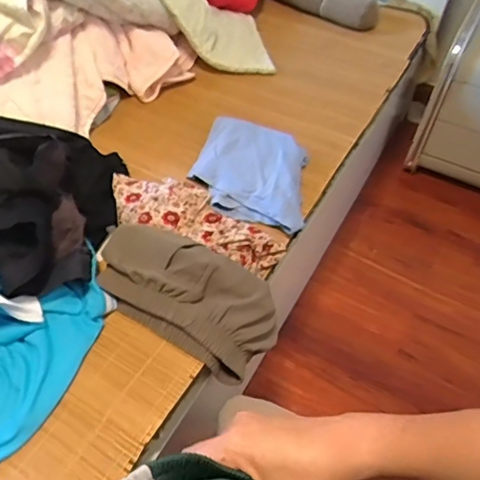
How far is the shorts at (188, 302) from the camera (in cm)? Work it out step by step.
Endpoints: (107, 238), (271, 348)
True size ≈ 33.2 cm
Size in pixels = √((271 − 107)² + (348 − 238)²) = 197 px
Focal length ≈ 500 px
Distance from the camera = focal length × true size / size in pixels = 500 × 33.2 / 197 = 84.3 cm
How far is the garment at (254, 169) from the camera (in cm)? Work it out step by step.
Endpoints: (187, 176), (301, 211)
True size ≈ 24.7 cm
Size in pixels = √((301 − 187)² + (211 − 176)²) = 119 px
Distance from the camera = focal length × true size / size in pixels = 500 × 24.7 / 119 = 103.8 cm
